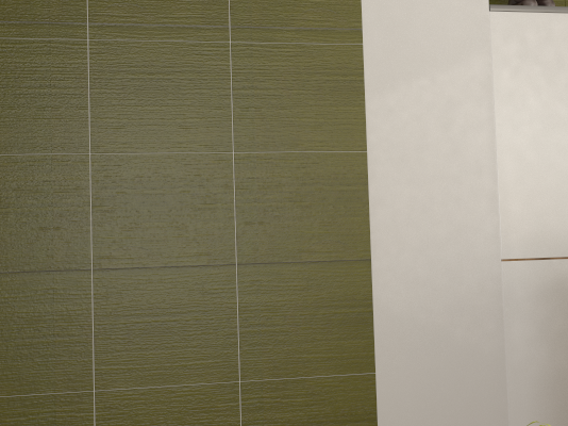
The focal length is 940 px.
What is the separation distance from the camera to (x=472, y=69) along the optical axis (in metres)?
3.73

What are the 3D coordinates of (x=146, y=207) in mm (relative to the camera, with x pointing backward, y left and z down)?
(-3411, 498, -22)

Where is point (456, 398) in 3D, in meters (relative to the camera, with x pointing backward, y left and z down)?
(-3.65, -0.66, 0.71)

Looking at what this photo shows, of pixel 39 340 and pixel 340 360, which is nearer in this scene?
pixel 39 340

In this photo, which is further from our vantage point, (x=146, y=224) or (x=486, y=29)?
(x=486, y=29)

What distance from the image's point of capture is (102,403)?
335 cm

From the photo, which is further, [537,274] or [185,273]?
[537,274]

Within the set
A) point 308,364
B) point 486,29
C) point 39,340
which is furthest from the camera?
point 486,29

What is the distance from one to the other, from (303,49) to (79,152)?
927 mm

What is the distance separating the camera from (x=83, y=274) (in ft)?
11.0

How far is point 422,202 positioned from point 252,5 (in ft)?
3.27

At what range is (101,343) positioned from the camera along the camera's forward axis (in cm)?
335

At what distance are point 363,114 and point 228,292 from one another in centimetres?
85

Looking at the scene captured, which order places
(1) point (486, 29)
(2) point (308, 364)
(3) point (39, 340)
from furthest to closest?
(1) point (486, 29) → (2) point (308, 364) → (3) point (39, 340)

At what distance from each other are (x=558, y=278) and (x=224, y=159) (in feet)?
4.66

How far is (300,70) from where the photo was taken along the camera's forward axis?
356 cm

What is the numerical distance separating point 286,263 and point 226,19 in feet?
3.08

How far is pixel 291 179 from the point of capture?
3.54m

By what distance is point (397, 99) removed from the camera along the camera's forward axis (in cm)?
365

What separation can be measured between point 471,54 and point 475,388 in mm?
1303

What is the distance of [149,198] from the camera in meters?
3.41

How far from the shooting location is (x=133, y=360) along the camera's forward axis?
11.1 feet

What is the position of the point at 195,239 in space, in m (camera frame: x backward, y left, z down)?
(-3.45, 0.32, 0.09)
